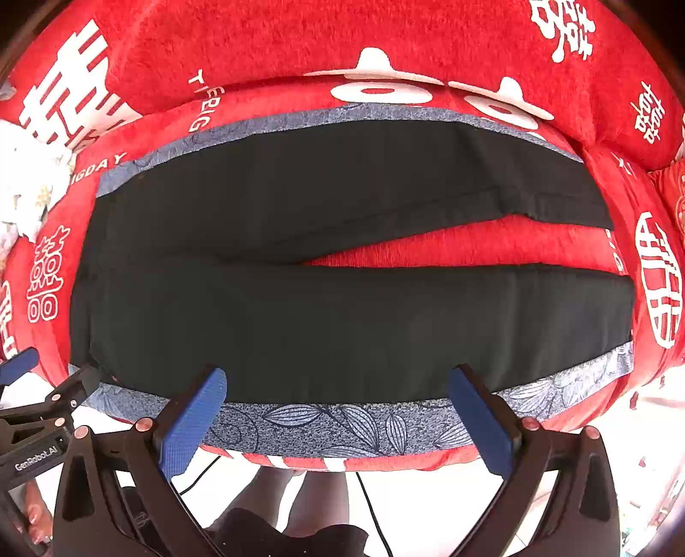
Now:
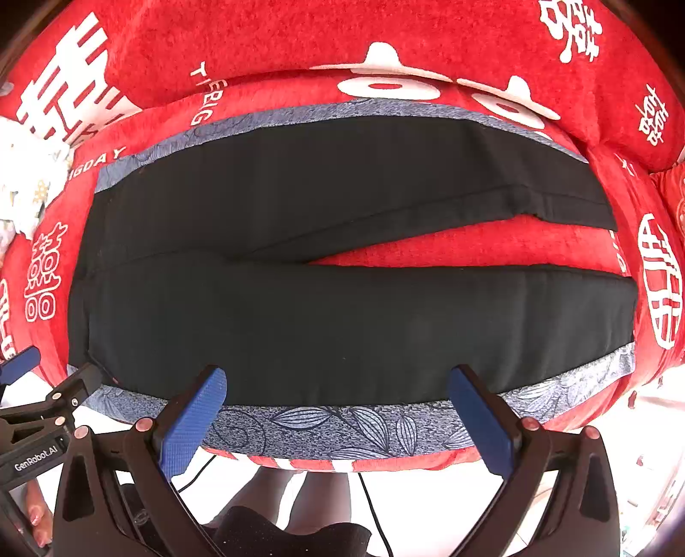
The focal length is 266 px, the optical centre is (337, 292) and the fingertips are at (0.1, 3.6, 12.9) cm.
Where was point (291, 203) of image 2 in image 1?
[284, 208]
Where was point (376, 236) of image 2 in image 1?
[365, 238]
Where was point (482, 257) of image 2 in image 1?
[472, 257]
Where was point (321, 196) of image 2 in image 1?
[312, 201]
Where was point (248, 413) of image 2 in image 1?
[241, 410]
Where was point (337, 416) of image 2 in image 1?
[326, 414]
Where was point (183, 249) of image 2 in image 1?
[182, 252]
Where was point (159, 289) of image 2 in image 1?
[159, 292]
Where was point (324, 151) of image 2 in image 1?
[316, 157]
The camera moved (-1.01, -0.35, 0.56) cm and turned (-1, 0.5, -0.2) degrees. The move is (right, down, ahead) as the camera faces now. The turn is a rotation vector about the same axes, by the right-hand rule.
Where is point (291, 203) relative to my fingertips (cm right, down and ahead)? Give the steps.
Same point in image 1: (284, 208)
Lens distortion: small
With the camera's turn undone = (284, 208) rotated by (1, -0.5, 0.2) degrees = (282, 203)
Shift in x = 282 - 291 = -9 px, too small to triangulate
Depth by eye ≈ 21.8 cm
Right of the camera ≈ -4.0 cm
Down from the camera ≈ -7.6 cm
From the fingertips = (right, down, depth) - fingertips = (-4.0, -7.6, 21.8) - (0.1, 3.6, 12.9) = (-4.1, -11.2, 8.9) cm
Is that point where the fingertips would close? no
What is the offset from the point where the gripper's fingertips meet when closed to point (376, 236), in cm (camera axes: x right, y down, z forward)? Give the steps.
Same point in image 1: (365, 238)
Lens distortion: too large to triangulate
Depth by eye ≈ 21.2 cm
Right of the camera = (x - centre x) * depth / focal length = (376 - 337) * 21.2 / 266 = 3.1 cm
Down from the camera = (y - centre y) * depth / focal length = (236 - 292) * 21.2 / 266 = -4.5 cm
From the fingertips = (right, down, depth) - fingertips = (3.1, -4.5, 21.2) - (0.1, 3.6, 12.9) = (3.0, -8.1, 8.3) cm
Is that point where the fingertips would close? no
